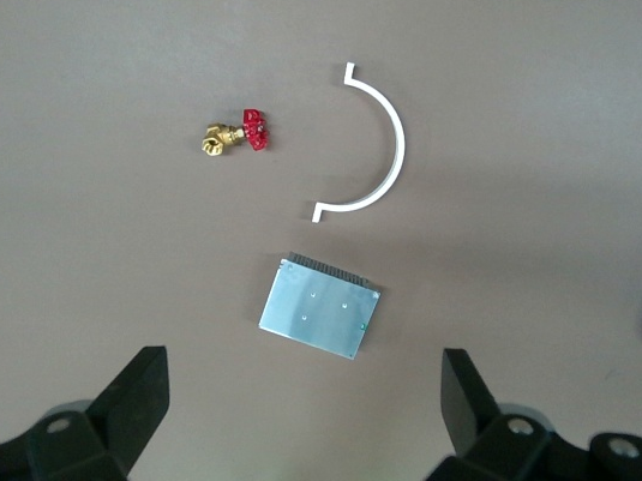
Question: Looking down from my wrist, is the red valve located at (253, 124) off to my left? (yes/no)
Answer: yes

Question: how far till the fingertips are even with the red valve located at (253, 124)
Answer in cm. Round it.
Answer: I'd say 39 cm.

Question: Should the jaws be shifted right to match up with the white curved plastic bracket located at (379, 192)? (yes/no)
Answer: yes

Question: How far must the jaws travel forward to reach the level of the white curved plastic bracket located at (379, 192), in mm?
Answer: Around 416 mm to go.

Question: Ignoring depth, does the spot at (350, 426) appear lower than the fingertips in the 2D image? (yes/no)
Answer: Yes.

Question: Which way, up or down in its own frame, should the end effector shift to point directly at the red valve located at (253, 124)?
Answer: You'd move up.

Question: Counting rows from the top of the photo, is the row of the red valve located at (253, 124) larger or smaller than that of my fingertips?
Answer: The row number is smaller for the red valve located at (253, 124).

